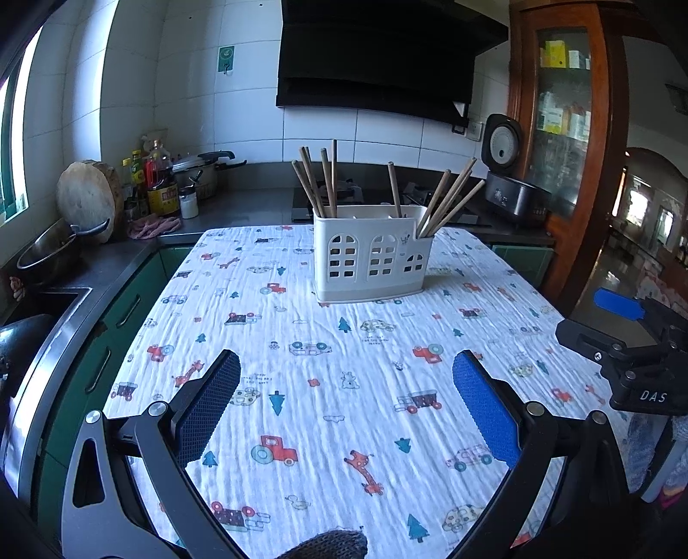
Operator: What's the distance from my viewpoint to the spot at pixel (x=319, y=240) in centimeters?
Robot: Roughly 37.6cm.
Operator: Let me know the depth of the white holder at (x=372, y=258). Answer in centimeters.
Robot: About 39.9cm from the camera.
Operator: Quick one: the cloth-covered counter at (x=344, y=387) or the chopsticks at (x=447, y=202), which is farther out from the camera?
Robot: Probably the chopsticks.
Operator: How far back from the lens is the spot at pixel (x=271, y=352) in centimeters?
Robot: Depth: 33.0cm.
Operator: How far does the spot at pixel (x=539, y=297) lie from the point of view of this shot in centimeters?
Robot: Maybe 47.6cm.
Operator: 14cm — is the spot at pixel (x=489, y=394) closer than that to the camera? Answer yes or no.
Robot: Yes
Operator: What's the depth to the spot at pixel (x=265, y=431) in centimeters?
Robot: 23.3cm from the camera.
